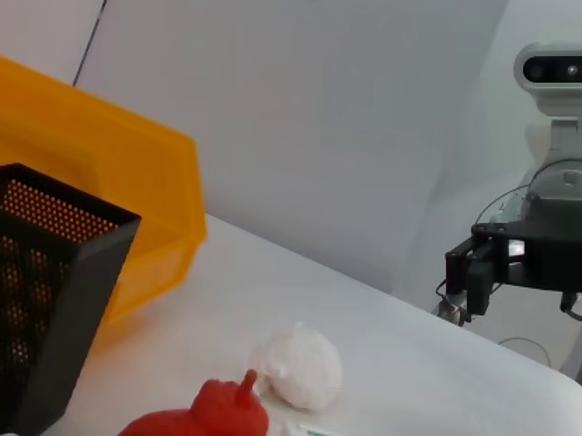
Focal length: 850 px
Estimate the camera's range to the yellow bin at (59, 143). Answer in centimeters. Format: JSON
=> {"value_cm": 47.2}
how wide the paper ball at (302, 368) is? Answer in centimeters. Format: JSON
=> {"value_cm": 5.9}
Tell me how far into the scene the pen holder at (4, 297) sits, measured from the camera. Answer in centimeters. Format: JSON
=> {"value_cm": 36.4}
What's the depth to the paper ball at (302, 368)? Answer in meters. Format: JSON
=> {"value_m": 0.543}
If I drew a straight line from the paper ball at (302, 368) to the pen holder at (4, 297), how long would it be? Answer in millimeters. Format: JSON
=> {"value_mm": 228}
